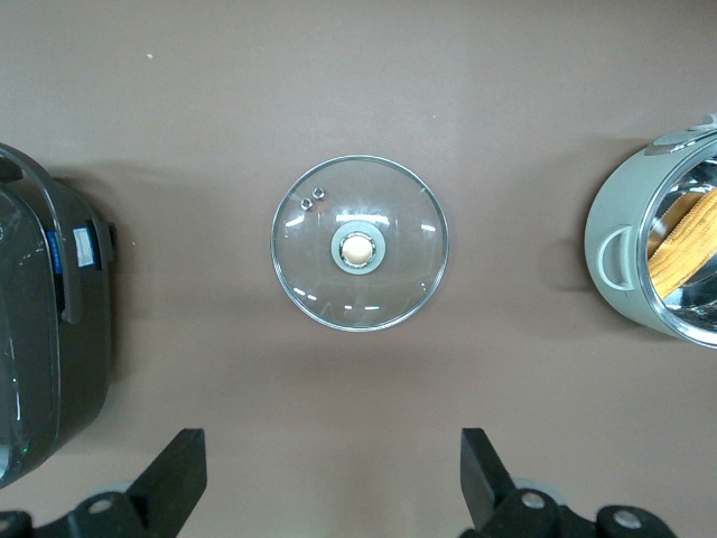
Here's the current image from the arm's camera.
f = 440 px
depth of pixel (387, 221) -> 58.7 centimeters.
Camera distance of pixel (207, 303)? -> It's about 60.6 centimeters away.
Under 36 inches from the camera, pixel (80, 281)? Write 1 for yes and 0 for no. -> 1
